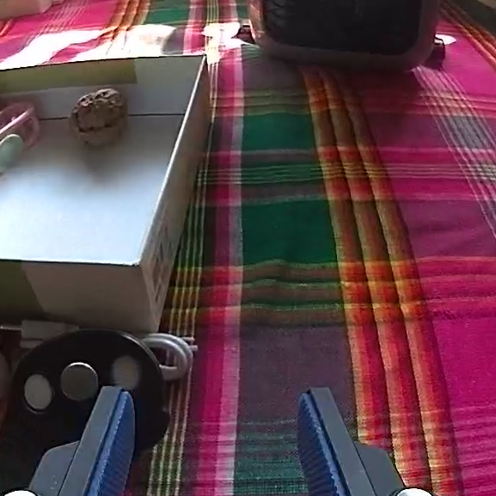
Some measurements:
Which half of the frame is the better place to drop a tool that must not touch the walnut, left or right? right
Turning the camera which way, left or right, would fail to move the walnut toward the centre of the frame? right
